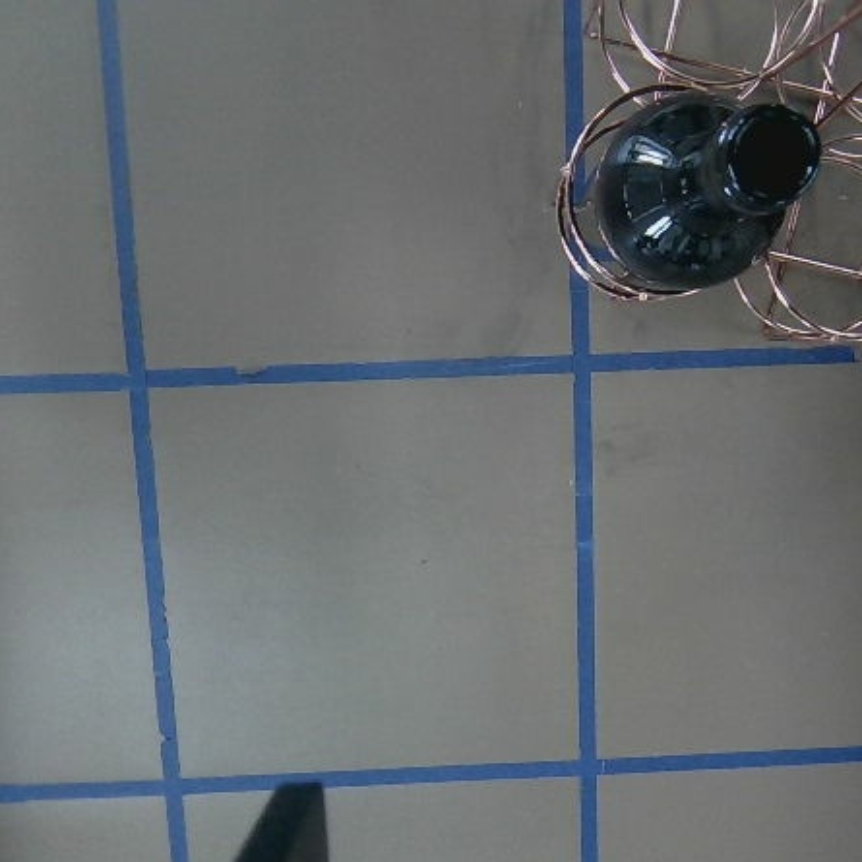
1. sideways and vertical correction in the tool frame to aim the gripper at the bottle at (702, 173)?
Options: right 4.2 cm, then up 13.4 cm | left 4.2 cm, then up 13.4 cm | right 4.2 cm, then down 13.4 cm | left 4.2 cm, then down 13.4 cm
right 4.2 cm, then up 13.4 cm
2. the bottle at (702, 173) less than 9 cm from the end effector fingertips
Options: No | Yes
No
